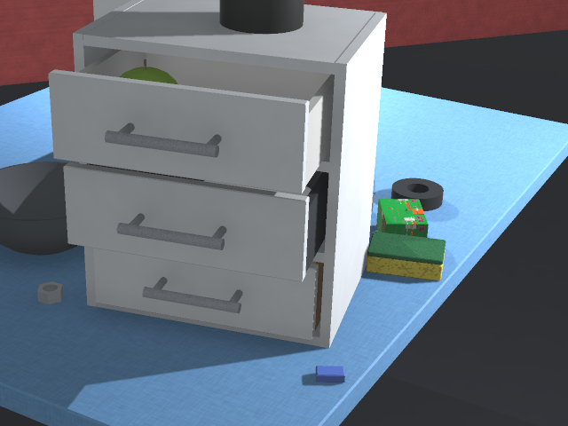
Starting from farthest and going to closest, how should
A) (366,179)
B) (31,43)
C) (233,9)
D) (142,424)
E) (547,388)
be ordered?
(31,43)
(547,388)
(366,179)
(233,9)
(142,424)

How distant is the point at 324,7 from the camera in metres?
1.158

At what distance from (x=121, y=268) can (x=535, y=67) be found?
4.020 m

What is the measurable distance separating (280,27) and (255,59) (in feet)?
0.264

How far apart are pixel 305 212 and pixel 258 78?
0.735 feet

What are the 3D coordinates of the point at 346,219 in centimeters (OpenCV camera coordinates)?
(6.5, 0.7, 108.4)

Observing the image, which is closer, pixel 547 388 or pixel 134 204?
pixel 134 204

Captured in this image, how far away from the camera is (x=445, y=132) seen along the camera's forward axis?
169.8 cm

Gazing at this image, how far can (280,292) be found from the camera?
42.13 inches

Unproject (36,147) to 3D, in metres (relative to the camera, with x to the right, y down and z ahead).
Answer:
(-0.376, -0.099, 1.578)

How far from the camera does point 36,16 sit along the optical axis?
168.56 inches

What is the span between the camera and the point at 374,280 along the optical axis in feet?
4.052

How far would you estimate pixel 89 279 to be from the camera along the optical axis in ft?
3.753

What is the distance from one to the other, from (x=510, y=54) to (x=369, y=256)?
3.987 metres

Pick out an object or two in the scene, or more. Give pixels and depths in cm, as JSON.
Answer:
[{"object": "box", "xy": [401, 217], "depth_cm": 130.2}]

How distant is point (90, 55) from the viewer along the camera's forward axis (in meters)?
1.049

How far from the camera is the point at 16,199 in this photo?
1.335 meters

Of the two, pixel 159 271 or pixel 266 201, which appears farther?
pixel 159 271
